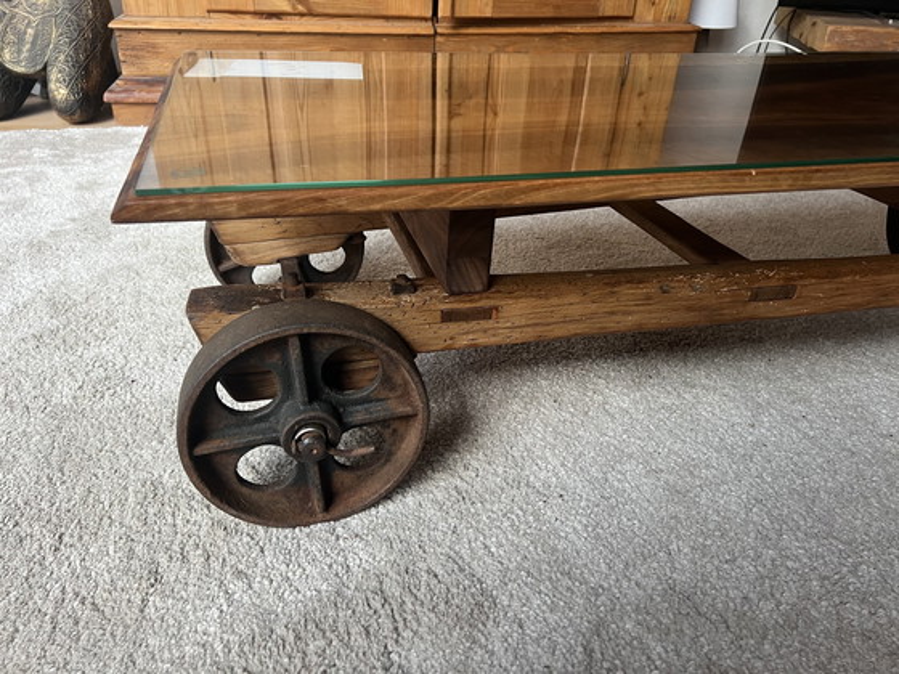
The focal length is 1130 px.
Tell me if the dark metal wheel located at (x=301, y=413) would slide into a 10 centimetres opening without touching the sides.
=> Nope.
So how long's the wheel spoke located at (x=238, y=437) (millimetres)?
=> Around 70 millimetres long.
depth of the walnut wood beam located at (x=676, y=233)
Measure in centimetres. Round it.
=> 113 centimetres, roughly.
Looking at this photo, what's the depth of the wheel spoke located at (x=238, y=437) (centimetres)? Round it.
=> The camera is 92 centimetres from the wheel spoke located at (x=238, y=437).
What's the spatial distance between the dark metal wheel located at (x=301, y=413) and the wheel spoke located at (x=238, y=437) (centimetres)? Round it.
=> ~6 centimetres
